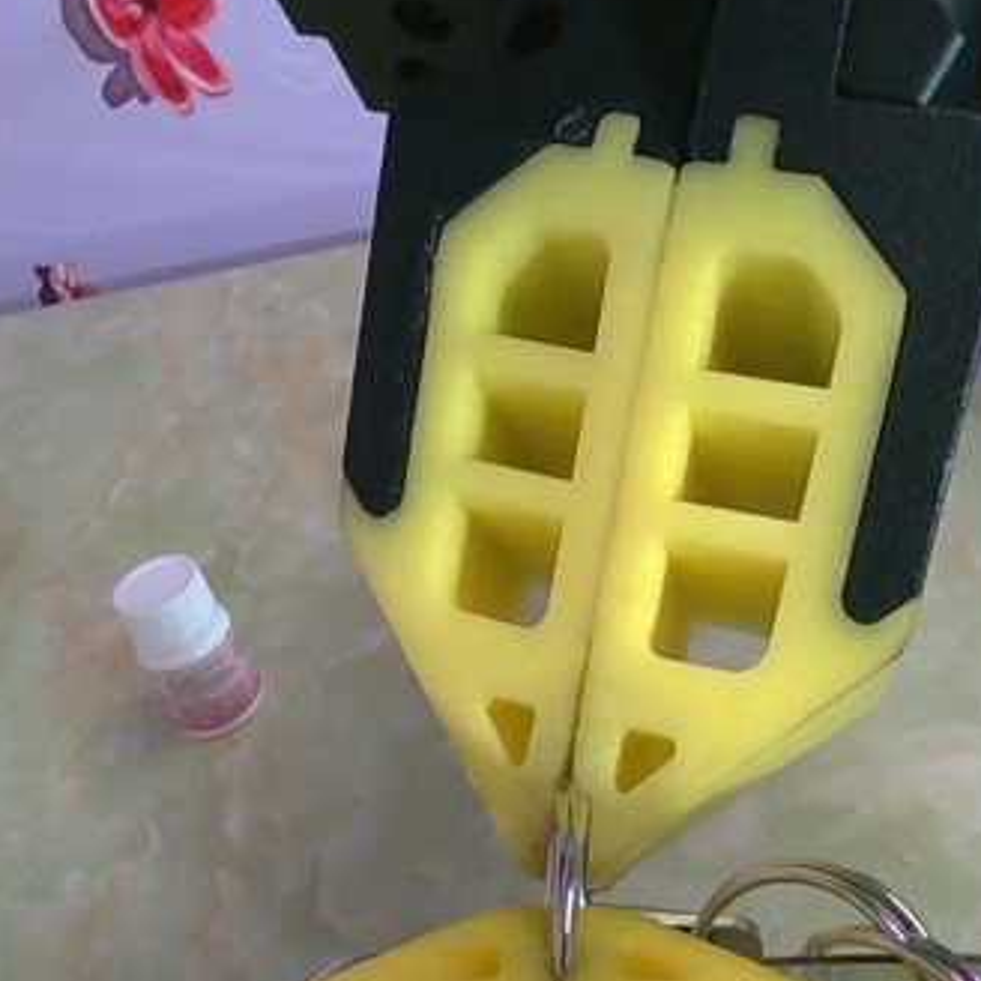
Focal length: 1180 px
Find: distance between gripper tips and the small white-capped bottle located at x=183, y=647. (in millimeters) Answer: 260 mm.
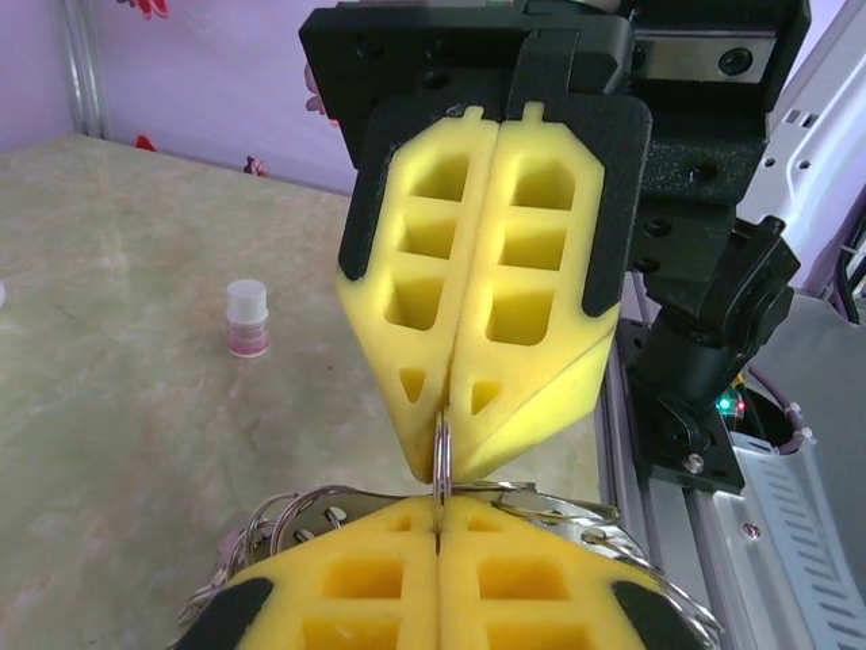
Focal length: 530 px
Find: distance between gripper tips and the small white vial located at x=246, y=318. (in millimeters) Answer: 303 mm.
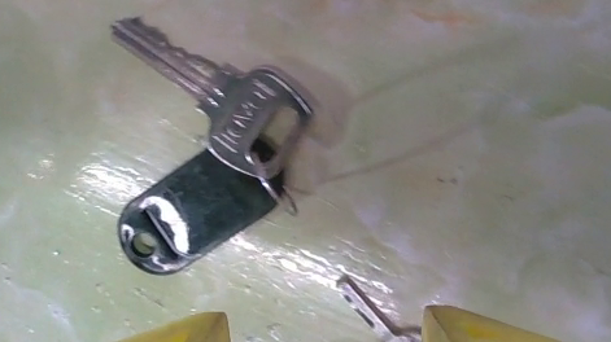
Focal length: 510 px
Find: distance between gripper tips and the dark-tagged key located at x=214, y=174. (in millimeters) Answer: 50 mm.
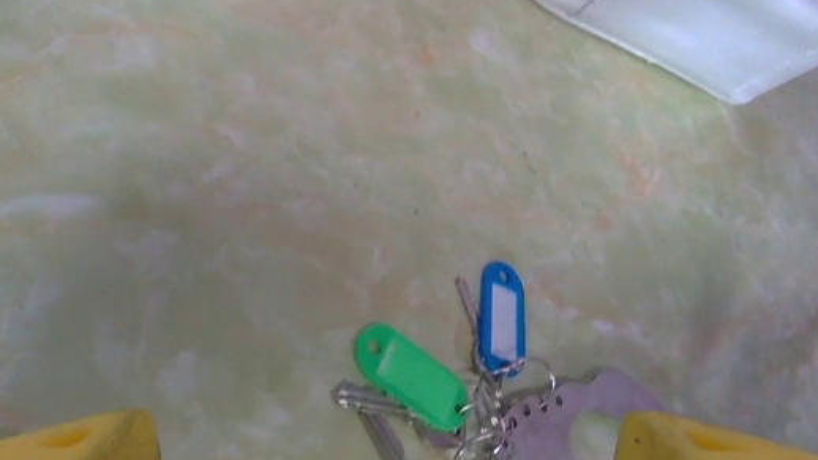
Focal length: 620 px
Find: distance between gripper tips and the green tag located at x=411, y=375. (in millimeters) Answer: 126 mm.
